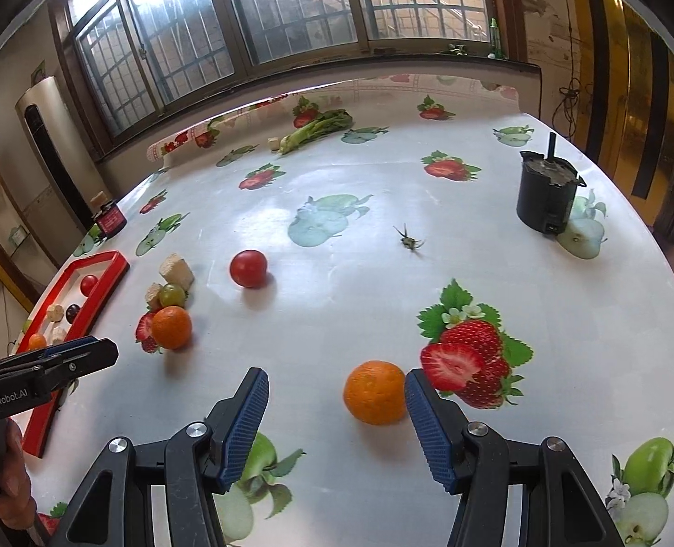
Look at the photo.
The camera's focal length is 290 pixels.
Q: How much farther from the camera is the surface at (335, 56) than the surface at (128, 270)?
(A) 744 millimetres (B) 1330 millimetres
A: A
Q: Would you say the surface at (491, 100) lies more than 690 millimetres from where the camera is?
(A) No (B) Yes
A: A
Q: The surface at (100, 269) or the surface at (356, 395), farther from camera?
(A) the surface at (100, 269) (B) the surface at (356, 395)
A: A
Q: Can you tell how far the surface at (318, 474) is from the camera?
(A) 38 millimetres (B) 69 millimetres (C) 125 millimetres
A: C
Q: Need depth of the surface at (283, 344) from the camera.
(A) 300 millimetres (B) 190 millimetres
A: B
